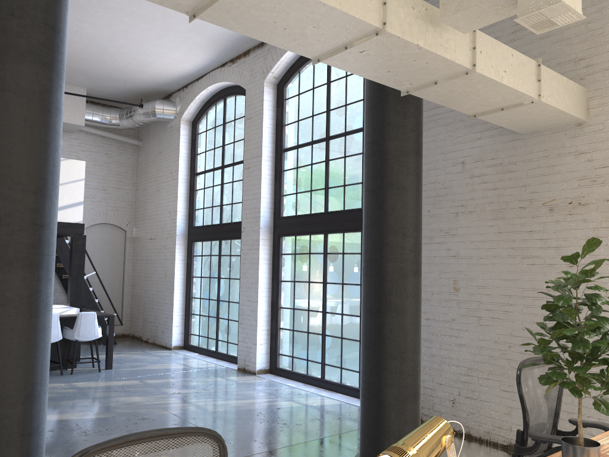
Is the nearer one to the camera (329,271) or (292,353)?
(329,271)

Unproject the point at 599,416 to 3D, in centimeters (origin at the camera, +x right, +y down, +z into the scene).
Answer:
(246, 150, 440)

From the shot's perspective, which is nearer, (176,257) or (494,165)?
(494,165)

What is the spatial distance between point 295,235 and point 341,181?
1.21 m

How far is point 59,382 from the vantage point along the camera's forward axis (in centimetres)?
743

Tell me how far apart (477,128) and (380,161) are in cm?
152

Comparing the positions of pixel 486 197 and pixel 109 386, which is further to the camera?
pixel 109 386

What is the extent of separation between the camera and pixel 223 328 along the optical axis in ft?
32.0

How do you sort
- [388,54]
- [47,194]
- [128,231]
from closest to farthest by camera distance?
[47,194] → [388,54] → [128,231]

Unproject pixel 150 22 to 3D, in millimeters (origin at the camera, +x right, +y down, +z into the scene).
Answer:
(-2371, -3304, 8134)

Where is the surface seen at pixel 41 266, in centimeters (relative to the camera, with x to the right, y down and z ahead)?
(-136, 16, 272)

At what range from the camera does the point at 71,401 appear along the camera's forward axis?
6429 millimetres

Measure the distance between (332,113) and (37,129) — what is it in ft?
18.0

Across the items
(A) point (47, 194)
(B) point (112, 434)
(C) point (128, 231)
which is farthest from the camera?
(C) point (128, 231)

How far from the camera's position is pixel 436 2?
598cm

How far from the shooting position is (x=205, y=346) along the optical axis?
10240 mm

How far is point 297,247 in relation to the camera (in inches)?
323

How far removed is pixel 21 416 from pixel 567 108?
4.46 metres

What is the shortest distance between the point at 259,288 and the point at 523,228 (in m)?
4.48

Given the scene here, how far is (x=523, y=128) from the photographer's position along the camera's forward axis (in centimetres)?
486

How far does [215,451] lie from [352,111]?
6135 millimetres

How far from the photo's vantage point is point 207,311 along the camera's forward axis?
33.7 feet

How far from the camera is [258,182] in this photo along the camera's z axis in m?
8.58
